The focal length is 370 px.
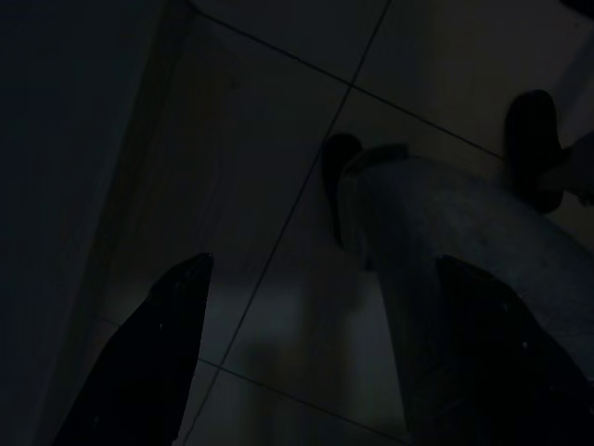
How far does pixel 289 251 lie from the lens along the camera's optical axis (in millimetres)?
618

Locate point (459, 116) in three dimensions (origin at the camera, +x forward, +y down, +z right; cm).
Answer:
(56.8, -16.8, 24.5)

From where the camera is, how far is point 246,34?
0.534m

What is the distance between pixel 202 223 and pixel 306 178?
0.183m

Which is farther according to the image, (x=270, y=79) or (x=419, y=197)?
(x=270, y=79)

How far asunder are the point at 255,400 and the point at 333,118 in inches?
20.73

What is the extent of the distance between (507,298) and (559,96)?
614 mm

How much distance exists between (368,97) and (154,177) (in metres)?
0.351

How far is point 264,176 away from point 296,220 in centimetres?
8.8

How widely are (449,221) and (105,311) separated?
0.645 m

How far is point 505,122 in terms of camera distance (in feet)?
1.843

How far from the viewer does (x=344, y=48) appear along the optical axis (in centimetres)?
53.8

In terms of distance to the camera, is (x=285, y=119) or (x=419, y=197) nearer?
(x=419, y=197)

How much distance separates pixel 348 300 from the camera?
0.641 m

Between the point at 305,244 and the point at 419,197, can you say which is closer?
the point at 419,197

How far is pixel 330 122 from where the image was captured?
55.7cm

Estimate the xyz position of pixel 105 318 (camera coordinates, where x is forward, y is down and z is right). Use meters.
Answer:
(0.637, 0.159, -0.336)

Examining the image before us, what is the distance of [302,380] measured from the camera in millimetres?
683

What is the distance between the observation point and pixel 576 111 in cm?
56.1

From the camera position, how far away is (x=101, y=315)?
0.629 metres

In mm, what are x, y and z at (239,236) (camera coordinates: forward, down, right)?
(612, 17, -98)
